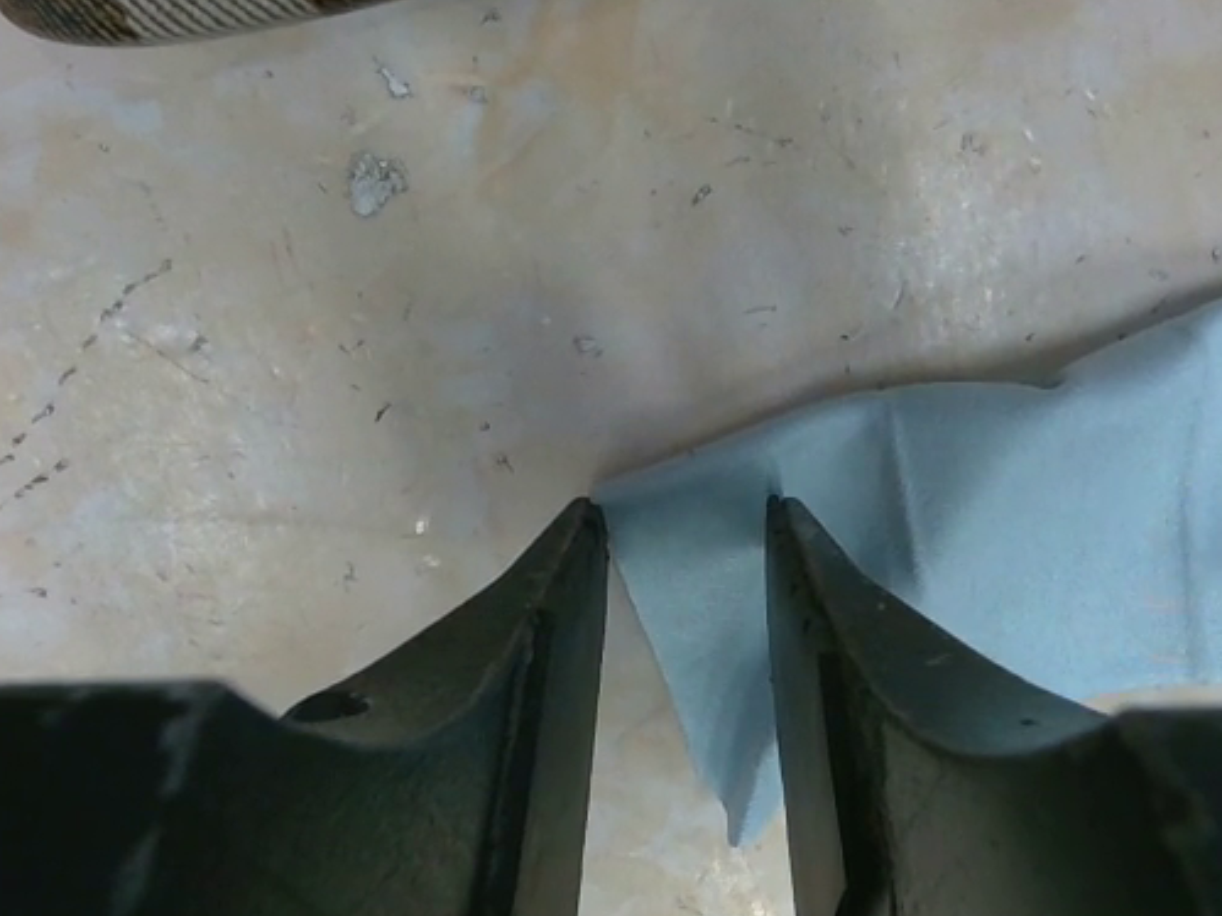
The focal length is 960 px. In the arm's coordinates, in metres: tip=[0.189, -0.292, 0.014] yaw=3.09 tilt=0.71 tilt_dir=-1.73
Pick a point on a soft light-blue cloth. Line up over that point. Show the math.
Soft light-blue cloth: pixel (1176, 515)
Spot straight below the gripper: (686, 521)
Offset right in the image ~ 0.080 m
Offset up in the image ~ -0.002 m
Image right, in the arm's axes = (cos(yaw), sin(yaw)) = (cos(3.09), sin(3.09)) = (-0.999, 0.052)
Image up, in the arm's axes = (-sin(yaw), cos(yaw)) = (-0.052, -0.999)
Move = offset right * image right + offset up * image up = 0.080 * (-0.999, 0.052) + (-0.002) * (-0.052, -0.999) = (-0.080, 0.006) m
Goal = tip + move = (0.189, -0.292) + (-0.080, 0.006) = (0.109, -0.286) m
Length of the move = sqrt((-0.080)**2 + 0.006**2) = 0.080 m
Already lined up (within 0.02 m)? 0.080 >= 0.02, so no
